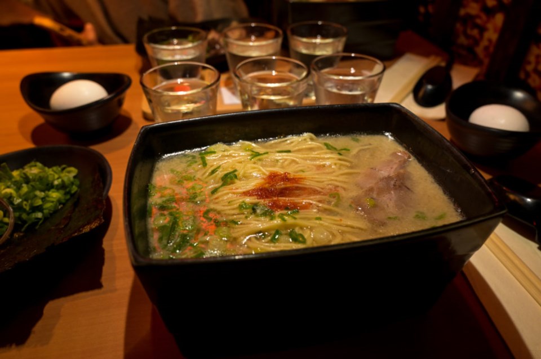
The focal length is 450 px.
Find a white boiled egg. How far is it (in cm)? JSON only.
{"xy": [500, 117], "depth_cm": 39.2}
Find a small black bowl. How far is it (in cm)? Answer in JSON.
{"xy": [80, 113], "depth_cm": 40.6}
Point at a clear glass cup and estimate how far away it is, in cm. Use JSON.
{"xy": [181, 90], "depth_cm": 41.4}
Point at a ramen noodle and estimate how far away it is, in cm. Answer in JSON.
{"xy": [290, 196], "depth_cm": 28.9}
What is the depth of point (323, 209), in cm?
28.4
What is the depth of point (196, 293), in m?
0.221
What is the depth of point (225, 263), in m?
0.210
